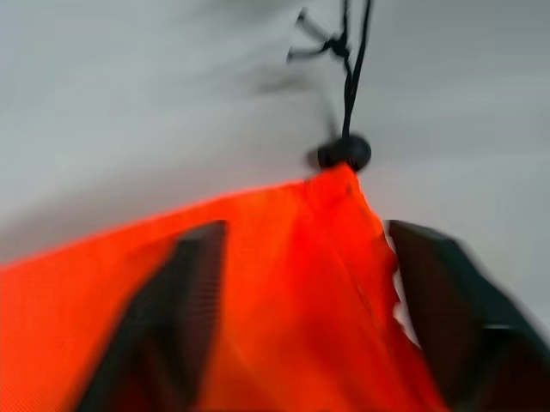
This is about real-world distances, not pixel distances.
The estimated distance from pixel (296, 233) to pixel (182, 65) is 9.5 cm.
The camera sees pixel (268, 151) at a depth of 13.4 cm.
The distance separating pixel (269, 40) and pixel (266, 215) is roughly 8.6 cm.
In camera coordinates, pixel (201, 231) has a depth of 8.3 cm.
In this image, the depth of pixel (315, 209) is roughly 11.6 cm.
